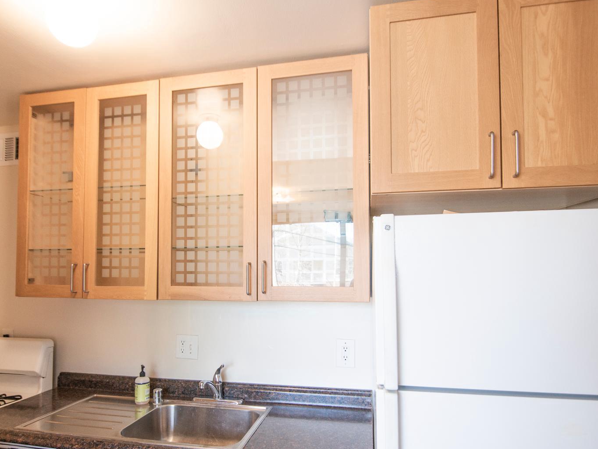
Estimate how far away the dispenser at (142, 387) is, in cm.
193.4
